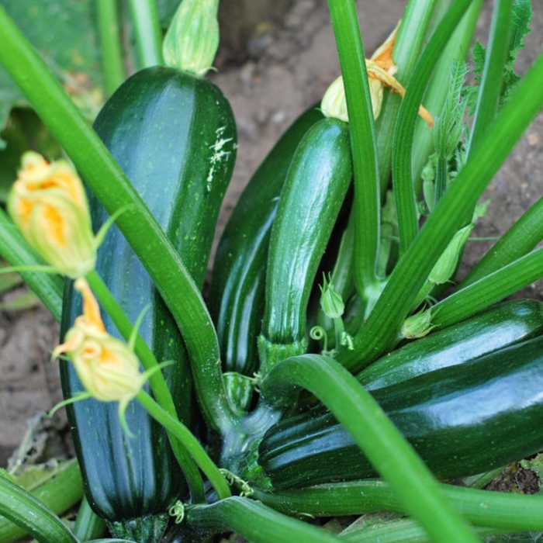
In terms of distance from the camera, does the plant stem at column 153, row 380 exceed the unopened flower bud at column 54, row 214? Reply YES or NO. YES
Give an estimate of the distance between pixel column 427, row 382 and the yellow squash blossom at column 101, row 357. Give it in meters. 0.203 m
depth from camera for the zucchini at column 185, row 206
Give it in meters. 0.670 m
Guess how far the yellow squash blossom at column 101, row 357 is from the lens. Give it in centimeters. 44.5 cm
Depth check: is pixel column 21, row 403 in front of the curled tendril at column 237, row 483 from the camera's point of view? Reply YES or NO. NO
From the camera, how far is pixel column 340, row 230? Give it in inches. 29.3 in
